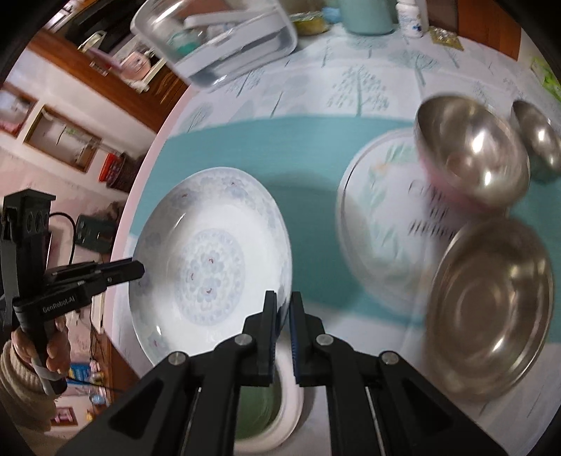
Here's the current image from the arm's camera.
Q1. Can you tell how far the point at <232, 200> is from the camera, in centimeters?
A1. Around 17.7cm.

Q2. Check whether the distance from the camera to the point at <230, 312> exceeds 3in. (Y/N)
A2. Y.

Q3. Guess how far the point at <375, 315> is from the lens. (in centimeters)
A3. Around 17.0cm.

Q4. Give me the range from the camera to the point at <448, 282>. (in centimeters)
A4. Around 12.9cm.

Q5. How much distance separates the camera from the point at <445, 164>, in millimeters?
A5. Around 144mm.

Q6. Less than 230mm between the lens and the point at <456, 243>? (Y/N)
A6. Y.

